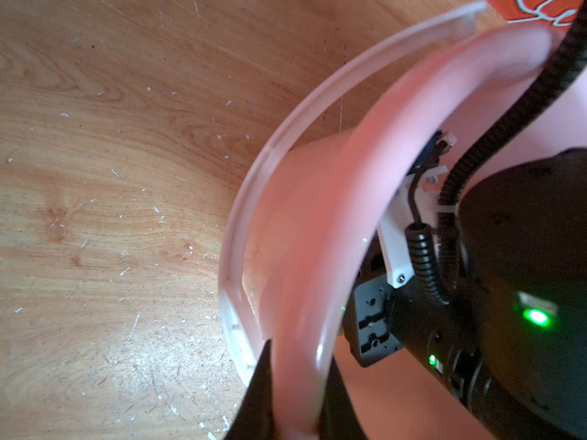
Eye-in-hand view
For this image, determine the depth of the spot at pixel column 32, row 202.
18.0cm.
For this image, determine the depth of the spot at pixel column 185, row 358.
23.1cm.
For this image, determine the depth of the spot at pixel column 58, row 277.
19.0cm.
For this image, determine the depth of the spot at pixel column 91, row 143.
19.1cm.
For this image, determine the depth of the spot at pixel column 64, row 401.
19.7cm.
